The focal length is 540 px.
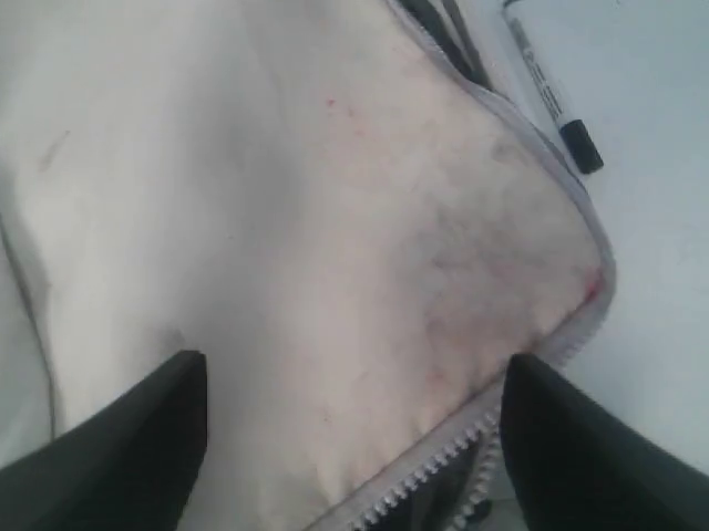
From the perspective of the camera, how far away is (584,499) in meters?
0.085

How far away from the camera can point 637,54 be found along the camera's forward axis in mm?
368

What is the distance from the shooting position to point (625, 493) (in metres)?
0.073

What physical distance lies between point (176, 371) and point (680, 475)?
83mm

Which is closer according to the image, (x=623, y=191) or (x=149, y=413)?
(x=149, y=413)

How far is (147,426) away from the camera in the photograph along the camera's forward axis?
86 mm

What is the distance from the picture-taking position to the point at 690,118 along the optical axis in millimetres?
363

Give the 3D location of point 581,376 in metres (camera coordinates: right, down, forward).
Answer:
(0.121, 0.072, 0.291)

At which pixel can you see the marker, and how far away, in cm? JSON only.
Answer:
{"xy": [548, 93], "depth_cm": 33.5}

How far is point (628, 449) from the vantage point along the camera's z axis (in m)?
0.081

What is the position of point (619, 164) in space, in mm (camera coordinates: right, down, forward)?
(163, -47, 336)

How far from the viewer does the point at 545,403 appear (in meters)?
0.098

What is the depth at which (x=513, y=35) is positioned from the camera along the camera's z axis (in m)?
0.350

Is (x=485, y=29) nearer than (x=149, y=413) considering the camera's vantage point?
No

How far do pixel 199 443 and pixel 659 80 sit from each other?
375mm

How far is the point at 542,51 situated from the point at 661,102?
88mm

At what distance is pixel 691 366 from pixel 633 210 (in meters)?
0.095
